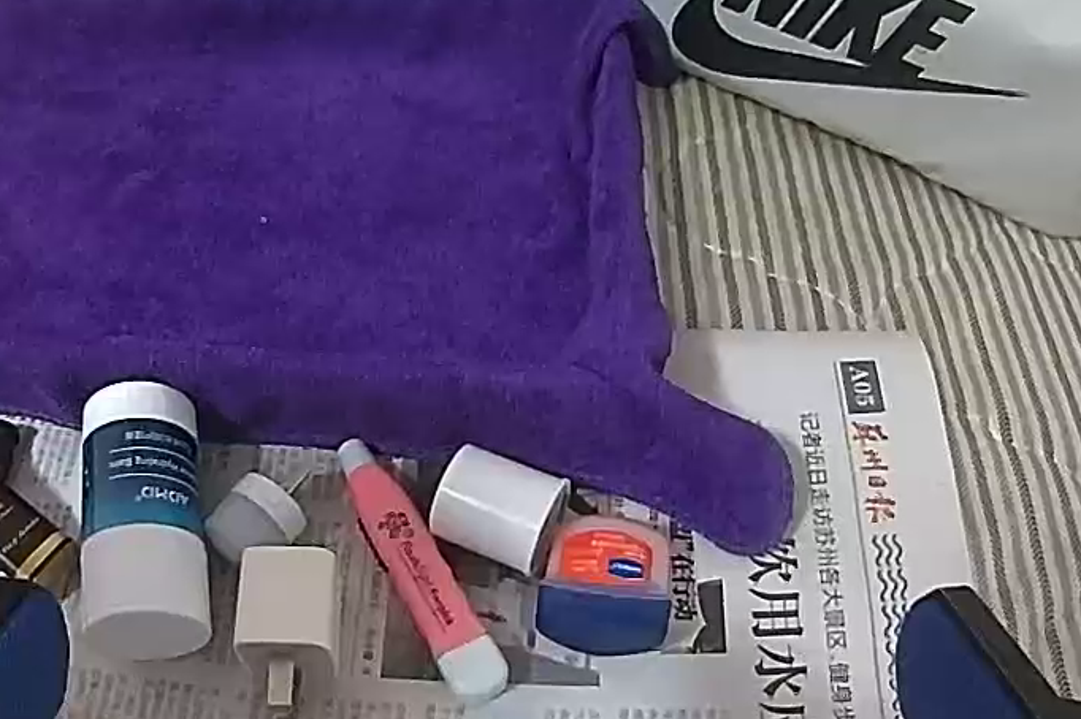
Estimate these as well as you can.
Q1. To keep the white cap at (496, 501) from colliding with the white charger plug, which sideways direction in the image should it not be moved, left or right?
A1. left

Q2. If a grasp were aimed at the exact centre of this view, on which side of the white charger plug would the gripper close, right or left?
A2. right

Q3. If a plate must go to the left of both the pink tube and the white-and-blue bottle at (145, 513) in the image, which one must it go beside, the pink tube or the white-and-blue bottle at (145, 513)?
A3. the white-and-blue bottle

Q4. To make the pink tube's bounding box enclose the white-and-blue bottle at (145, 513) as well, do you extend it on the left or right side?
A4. left

